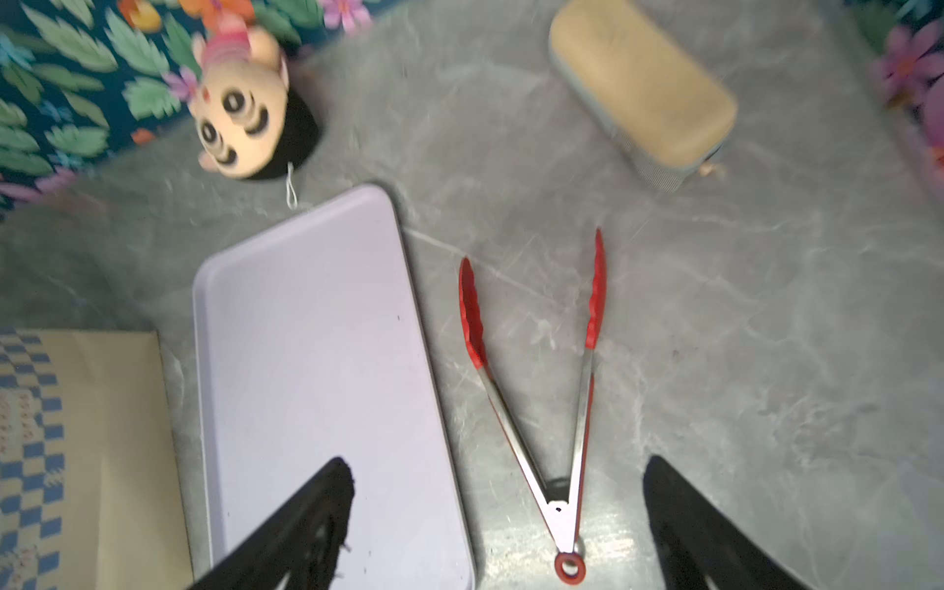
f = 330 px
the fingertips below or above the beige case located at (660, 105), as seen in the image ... below
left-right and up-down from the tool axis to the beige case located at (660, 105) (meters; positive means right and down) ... 0.130, -0.089
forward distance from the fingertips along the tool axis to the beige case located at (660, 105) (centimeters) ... 22.0
